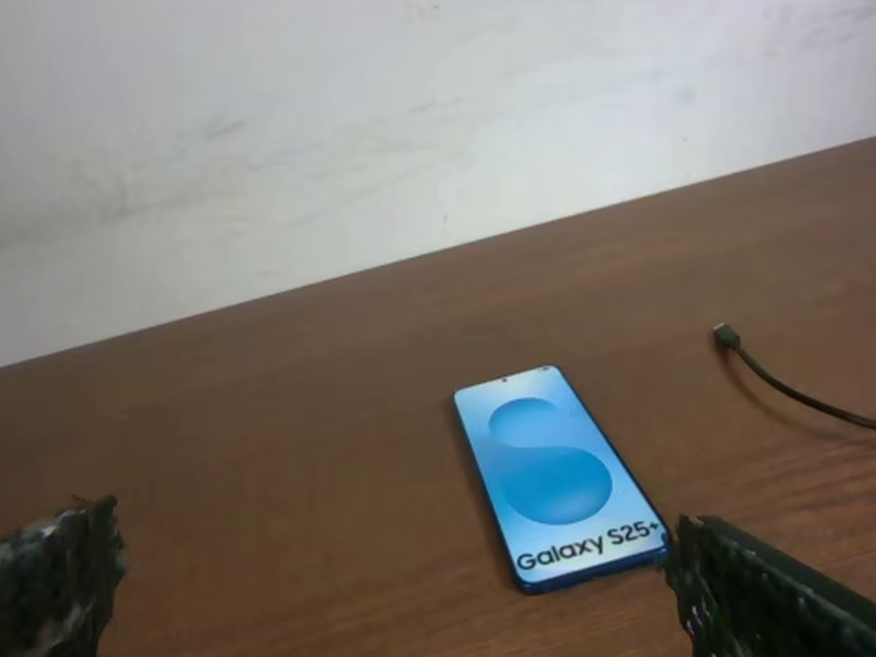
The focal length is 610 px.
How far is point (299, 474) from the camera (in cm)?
38.2
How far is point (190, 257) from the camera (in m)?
0.602
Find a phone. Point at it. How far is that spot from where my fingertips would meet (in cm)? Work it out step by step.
Where the fingertips would meet: pixel (400, 543), depth ≈ 9.5 cm
Phone: pixel (579, 522), depth ≈ 29.4 cm
Ahead = object depth − fingertip depth = 29.4 − 9.5 = 19.9 cm
Right of the fingertips ≈ 8.6 cm
Down from the fingertips ≈ 6.0 cm
Total distance = √(ahead² + right² + down²) = √(19.9² + 8.6² + 6.0²) = 22.5 cm
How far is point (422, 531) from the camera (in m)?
0.321
